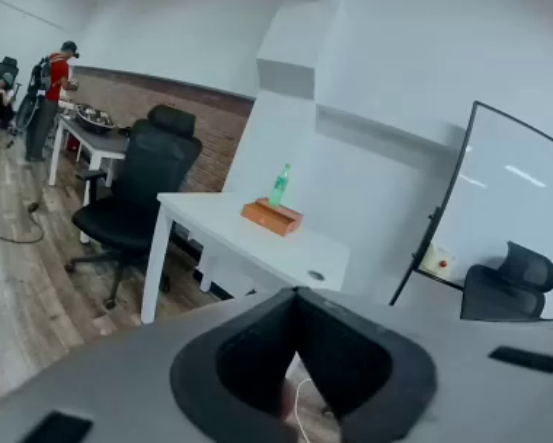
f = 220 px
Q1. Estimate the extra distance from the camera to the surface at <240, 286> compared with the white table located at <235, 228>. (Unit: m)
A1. 0.59

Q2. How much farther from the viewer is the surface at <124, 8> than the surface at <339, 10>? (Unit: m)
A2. 1.14

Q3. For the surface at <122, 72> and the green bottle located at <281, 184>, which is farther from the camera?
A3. surface at <122, 72>

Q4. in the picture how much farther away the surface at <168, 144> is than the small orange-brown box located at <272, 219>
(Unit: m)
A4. 0.33

